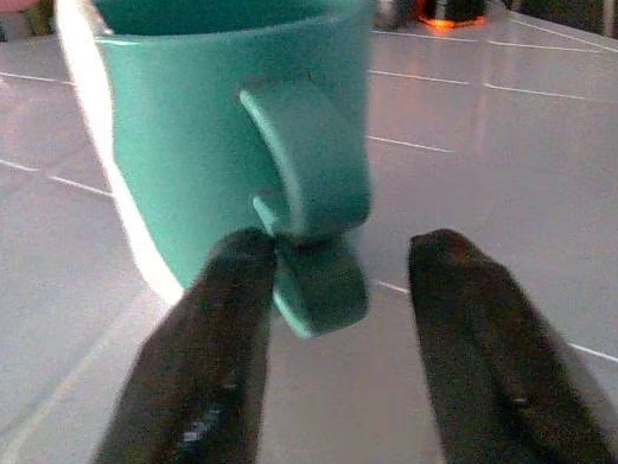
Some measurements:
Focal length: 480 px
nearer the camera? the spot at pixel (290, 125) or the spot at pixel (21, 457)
The spot at pixel (290, 125).

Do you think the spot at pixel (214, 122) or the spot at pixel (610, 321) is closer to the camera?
The spot at pixel (214, 122).

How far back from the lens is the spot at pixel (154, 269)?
14.1 centimeters.

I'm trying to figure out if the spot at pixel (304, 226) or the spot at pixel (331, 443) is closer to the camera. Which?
The spot at pixel (304, 226).

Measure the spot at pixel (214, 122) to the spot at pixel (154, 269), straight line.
6.1 centimeters.

